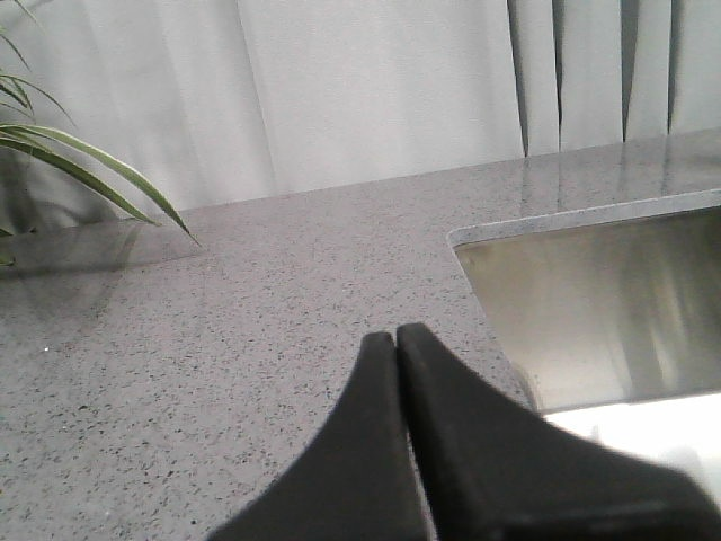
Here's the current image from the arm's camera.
1. how far apart the spot at [632, 302] and the steel sink basin at [586, 306]
Round it.
approx. 4cm
2. Compute the depth of the steel sink basin at [586, 306] in camera coordinates. Round it.
approx. 49cm
3. Please determine how far apart the speckled grey worktop at [225, 337] and the spot at [103, 237] are. Round it.
approx. 28cm
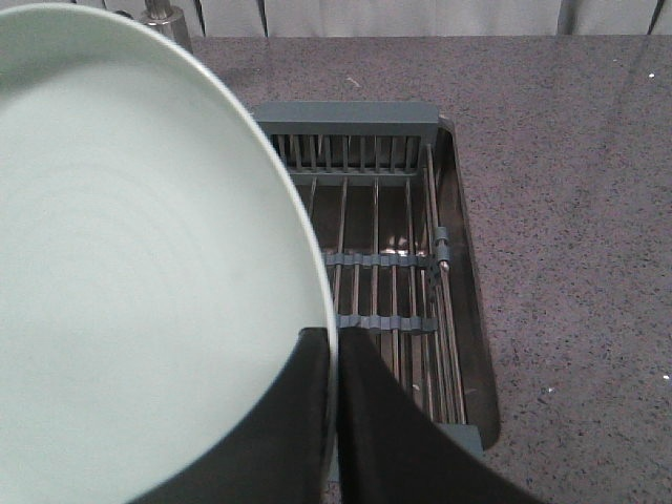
4. how far apart the round pale mint-green plate at [135, 264] and the spot at [643, 20]
Round it.
approx. 67cm
5. Compute the depth of the spot at [84, 265] in camera coordinates. Round it.
approx. 15cm
6. Please determine how far apart the spot at [207, 333] and the spot at [84, 265] are. Round it.
approx. 4cm
